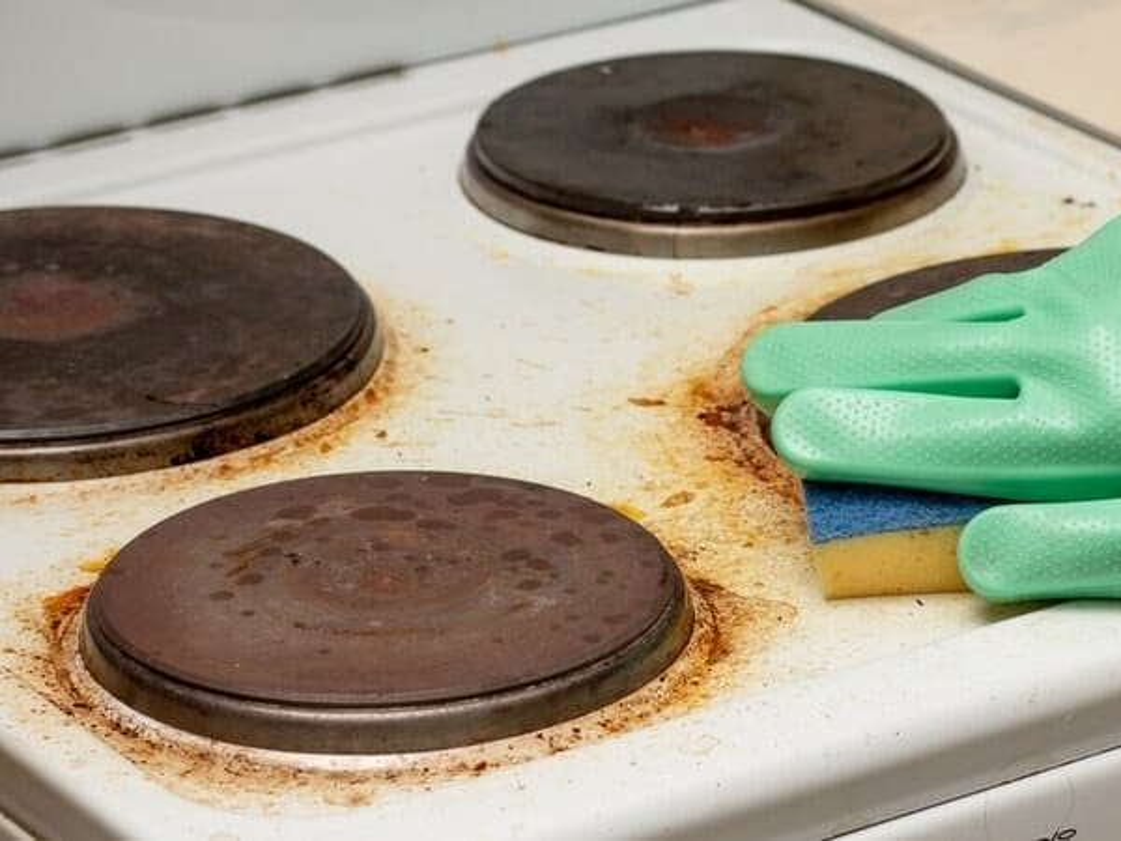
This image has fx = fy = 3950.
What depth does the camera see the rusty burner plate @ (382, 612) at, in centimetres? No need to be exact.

Looks like 95 centimetres.

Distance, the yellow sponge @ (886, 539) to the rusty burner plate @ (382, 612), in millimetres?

Approximately 129 millimetres.

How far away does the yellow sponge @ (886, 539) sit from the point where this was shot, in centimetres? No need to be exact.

Depth: 99 centimetres.

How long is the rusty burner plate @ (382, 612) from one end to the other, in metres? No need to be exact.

It measures roughly 0.14 metres.

